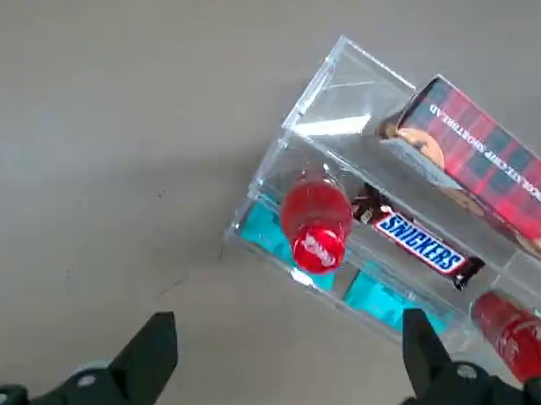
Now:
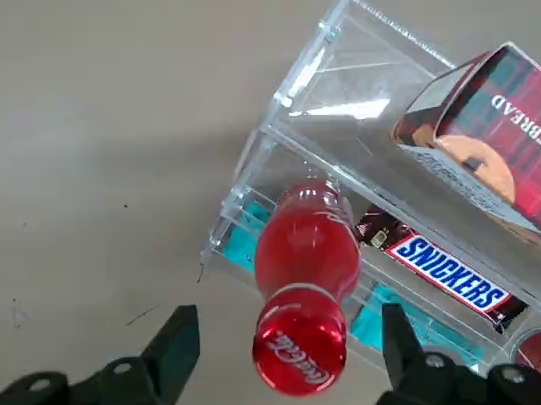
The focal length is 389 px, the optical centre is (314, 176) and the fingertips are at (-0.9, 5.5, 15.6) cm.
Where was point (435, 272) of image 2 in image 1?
[409, 241]
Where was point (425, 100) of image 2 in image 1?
[394, 109]
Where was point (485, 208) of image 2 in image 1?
[435, 181]
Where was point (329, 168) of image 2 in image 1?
[332, 156]
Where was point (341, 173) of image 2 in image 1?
[340, 160]
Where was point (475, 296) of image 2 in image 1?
[440, 260]
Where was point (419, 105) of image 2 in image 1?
[390, 113]
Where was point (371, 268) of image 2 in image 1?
[360, 247]
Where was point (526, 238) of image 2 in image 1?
[463, 201]
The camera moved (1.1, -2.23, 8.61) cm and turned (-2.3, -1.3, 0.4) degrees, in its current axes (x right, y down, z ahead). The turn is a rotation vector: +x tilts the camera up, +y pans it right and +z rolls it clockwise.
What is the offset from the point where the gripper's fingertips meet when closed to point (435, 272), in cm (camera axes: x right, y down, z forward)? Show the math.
In image 1: (409, 241)
Lens distortion: small
Corrected for the turn = (409, 241) rotated by (2.3, 1.3, -0.4) degrees = (418, 225)
Shift in y = 225 - 272 = -47 px
Pixels from centre = 225 - 176 = 49 px
Depth = (focal length * move down - pixels from centre * move ahead) / shift = (389 * (-2.23) - 49 * 8.61) / (-47) = (-867.47 - 421.89) / (-47) = -1289.36 / (-47) = 27.4 cm
Right of the camera = (x - centre x) * depth / focal length = (435 - 314) * 27.4 / 389 = 8.5 cm
Down from the camera = (y - centre y) * depth / focal length = (272 - 176) * 27.4 / 389 = 6.8 cm
Offset = (right, down, depth) - fingertips = (8.5, 6.8, 27.4) - (-0.9, 5.5, 15.6) = (9.4, 1.3, 11.8) cm
Would closing now pinch that exact spot? no
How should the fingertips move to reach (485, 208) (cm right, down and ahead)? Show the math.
In image 1: (435, 181)
Lens distortion: small
Corrected for the turn = (435, 181) rotated by (2.3, 1.3, -0.4) degrees = (445, 164)
Shift in y = 164 - 208 = -44 px
Pixels from centre = 164 - 176 = -12 px
Depth = (focal length * move down - pixels from centre * move ahead) / shift = (389 * (-2.23) - (-12) * 8.61) / (-44) = (-867.47 - (-103.32)) / (-44) = -764.15 / (-44) = 17.4 cm
Right of the camera = (x - centre x) * depth / focal length = (485 - 314) * 17.4 / 389 = 7.6 cm
Down from the camera = (y - centre y) * depth / focal length = (208 - 176) * 17.4 / 389 = 1.4 cm
Offset = (right, down, depth) - fingertips = (7.6, 1.4, 17.4) - (-0.9, 5.5, 15.6) = (8.5, -4.1, 1.8) cm
Would closing now pinch that exact spot? no
